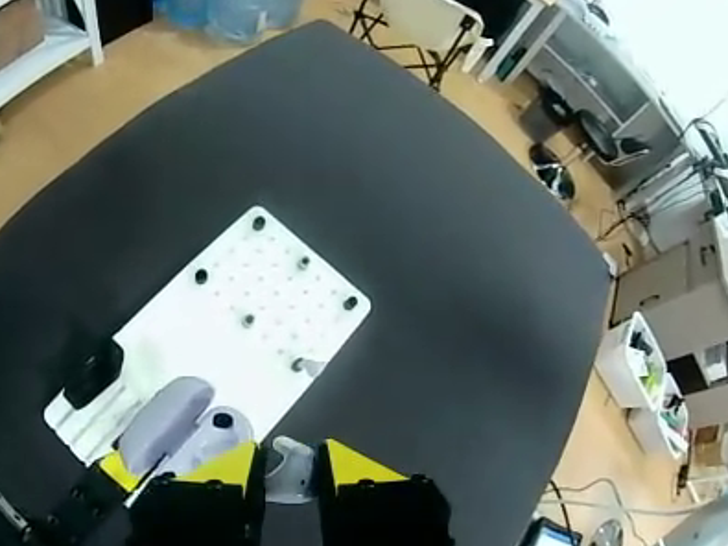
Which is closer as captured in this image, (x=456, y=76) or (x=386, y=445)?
(x=386, y=445)

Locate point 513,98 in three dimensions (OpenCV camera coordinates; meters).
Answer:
(0.958, -1.086, 2.140)

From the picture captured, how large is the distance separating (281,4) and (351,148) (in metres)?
1.503

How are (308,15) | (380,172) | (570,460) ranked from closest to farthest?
(380,172) < (570,460) < (308,15)

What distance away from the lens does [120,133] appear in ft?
1.215

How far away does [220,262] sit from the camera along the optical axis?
1.150 ft

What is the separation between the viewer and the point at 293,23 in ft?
5.417

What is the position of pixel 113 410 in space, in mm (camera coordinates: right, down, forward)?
(-209, 115, 265)

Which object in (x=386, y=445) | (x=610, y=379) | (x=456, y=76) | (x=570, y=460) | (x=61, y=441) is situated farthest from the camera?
(x=456, y=76)

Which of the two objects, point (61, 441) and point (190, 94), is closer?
point (61, 441)

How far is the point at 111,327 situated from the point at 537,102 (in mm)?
2267

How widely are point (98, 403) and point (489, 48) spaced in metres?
2.459

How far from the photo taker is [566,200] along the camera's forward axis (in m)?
1.922

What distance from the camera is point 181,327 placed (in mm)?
315

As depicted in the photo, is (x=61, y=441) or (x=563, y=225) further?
(x=563, y=225)

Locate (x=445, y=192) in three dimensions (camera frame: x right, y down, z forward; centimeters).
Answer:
(10.8, -10.6, 50.2)

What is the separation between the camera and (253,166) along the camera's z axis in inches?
16.26

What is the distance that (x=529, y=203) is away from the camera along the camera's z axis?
567 millimetres

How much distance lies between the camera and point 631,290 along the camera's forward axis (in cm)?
166.0

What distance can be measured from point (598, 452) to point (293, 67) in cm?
181.5

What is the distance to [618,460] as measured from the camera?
1423mm

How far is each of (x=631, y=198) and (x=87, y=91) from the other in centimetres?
303.6

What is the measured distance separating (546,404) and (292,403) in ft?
1.067
